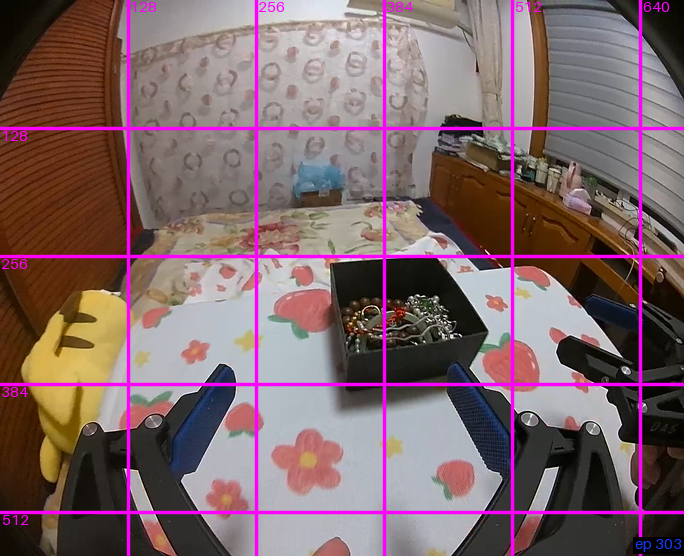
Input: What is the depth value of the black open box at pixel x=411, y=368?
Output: 22 cm
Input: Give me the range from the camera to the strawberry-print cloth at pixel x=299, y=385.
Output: 23 cm
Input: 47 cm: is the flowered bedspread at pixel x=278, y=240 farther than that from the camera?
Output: yes
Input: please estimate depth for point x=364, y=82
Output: 151 cm
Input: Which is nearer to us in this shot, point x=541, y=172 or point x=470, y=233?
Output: point x=541, y=172
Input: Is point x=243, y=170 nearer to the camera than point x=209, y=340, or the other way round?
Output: point x=209, y=340
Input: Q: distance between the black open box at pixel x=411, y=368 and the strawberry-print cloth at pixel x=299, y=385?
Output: 10 cm
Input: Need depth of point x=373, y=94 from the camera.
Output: 158 cm
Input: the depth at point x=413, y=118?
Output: 172 cm
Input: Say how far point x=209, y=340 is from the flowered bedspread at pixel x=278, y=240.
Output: 86 cm
